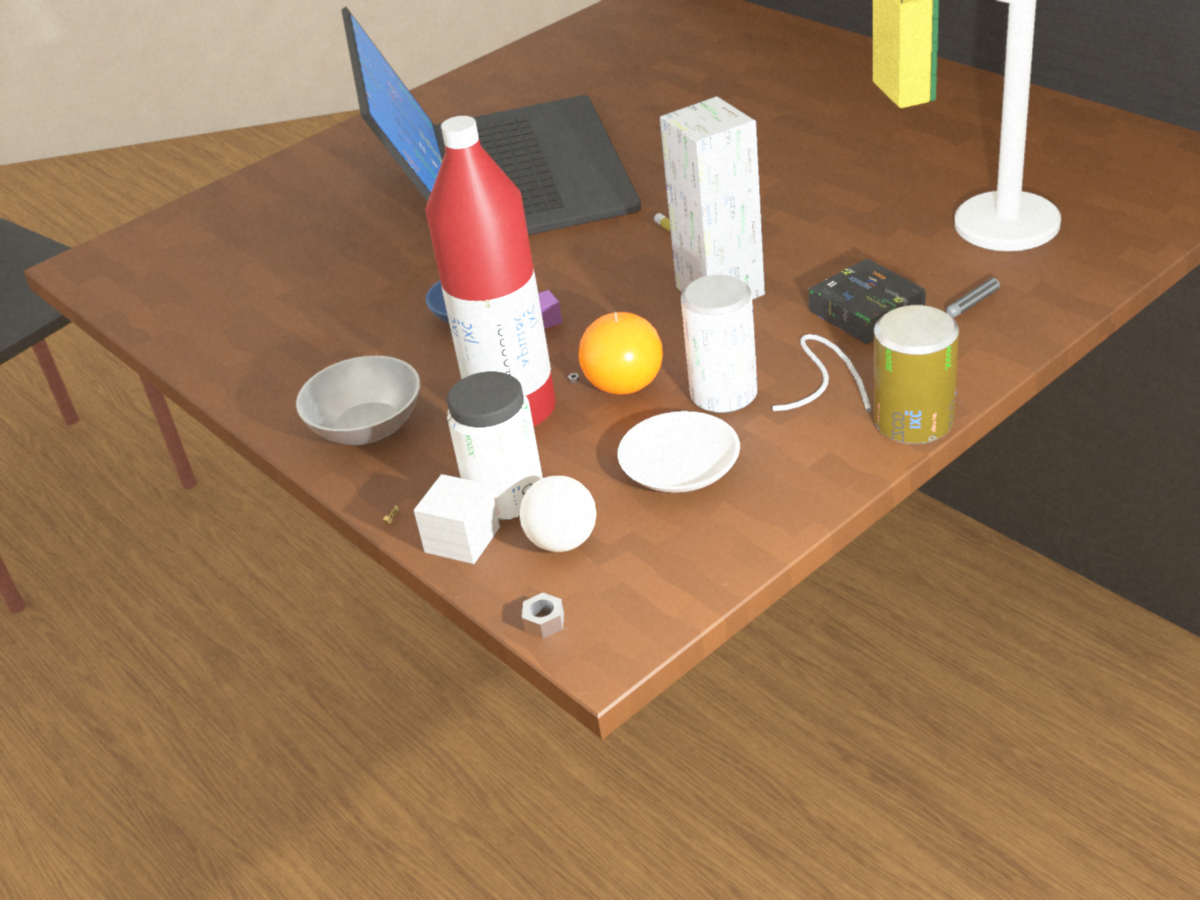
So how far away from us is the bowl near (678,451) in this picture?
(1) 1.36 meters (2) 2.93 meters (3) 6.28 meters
(1)

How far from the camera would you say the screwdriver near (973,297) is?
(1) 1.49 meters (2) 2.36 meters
(1)

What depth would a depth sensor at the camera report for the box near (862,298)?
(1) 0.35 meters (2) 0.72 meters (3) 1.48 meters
(3)

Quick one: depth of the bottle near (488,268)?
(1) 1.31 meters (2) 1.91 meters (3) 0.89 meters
(1)

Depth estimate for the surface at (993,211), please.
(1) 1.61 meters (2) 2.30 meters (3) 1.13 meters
(1)

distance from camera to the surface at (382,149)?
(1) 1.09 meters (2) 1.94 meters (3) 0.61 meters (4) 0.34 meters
(2)

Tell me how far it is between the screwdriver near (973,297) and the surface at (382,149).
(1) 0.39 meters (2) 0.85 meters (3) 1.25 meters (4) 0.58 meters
(2)

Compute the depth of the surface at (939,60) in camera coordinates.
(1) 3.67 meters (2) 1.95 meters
(2)

